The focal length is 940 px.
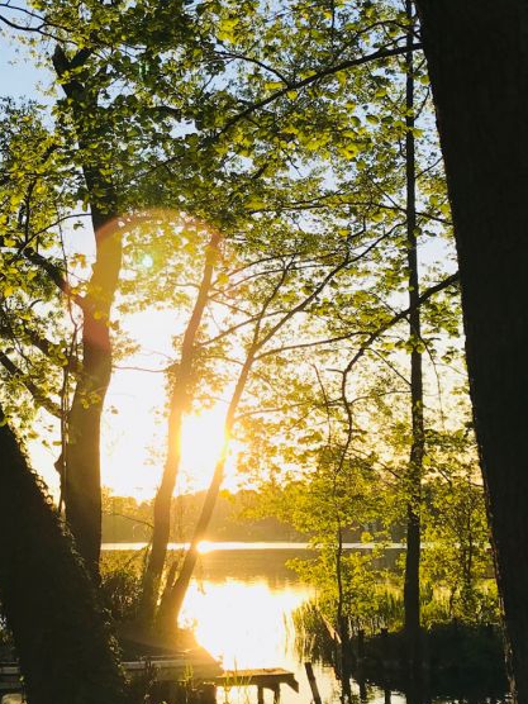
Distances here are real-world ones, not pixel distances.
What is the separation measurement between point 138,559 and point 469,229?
2287 centimetres

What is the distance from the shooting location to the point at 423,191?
49.0ft

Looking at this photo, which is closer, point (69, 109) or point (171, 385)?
point (69, 109)

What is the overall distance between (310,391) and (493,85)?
17.5 m

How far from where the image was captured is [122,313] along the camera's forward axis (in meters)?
20.5

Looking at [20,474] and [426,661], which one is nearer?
[20,474]

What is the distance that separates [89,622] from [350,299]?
516 cm

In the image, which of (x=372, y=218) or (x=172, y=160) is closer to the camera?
(x=172, y=160)

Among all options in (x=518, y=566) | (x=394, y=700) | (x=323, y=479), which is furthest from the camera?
(x=394, y=700)

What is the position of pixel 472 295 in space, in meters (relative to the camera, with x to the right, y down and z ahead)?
(0.70, -0.19, 3.25)

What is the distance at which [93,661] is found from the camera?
656cm

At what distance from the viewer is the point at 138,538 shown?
30.0m

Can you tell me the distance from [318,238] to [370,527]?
35.5 ft

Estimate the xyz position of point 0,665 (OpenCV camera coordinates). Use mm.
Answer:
(-3909, 4653, 13668)

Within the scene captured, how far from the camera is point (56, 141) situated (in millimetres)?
6692

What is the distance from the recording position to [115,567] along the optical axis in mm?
22608

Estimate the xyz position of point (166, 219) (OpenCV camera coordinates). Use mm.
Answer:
(-1059, -1427, 10090)

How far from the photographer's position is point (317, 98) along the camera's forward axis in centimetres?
770

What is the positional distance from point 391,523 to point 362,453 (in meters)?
5.36

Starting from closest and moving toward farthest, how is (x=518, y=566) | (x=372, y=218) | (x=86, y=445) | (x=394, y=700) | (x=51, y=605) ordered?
(x=518, y=566) < (x=51, y=605) < (x=372, y=218) < (x=86, y=445) < (x=394, y=700)

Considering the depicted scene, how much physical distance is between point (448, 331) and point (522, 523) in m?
7.44

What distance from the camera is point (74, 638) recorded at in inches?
258

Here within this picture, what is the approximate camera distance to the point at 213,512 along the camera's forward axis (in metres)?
23.1
